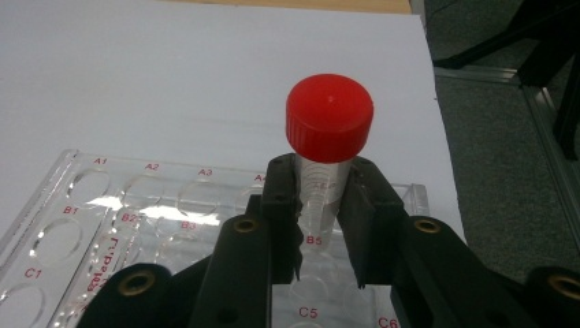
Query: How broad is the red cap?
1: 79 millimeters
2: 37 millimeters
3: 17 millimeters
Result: 3
